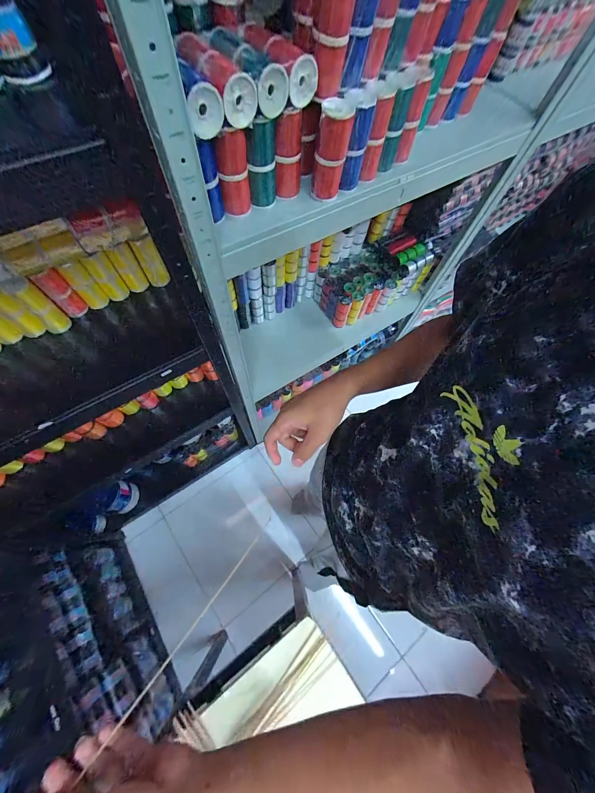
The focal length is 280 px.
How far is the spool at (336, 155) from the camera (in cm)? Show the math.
Opposite edges: (340, 97), (325, 200)
Physical span ~ 15.0 cm
Span in pixels = sqrt((340 - 325)**2 + (200 - 97)**2) = 104 px
Depth = focal length * physical span / span in pixels = 280 * 15.0 / 104 = 40.4 cm
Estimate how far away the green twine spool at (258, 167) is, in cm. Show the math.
Opposite edges: (260, 115), (261, 207)
Physical span ~ 12.9 cm
Span in pixels = sqrt((261 - 260)**2 + (207 - 115)**2) = 92 px
Depth = focal length * physical span / span in pixels = 280 * 12.9 / 92 = 39.3 cm
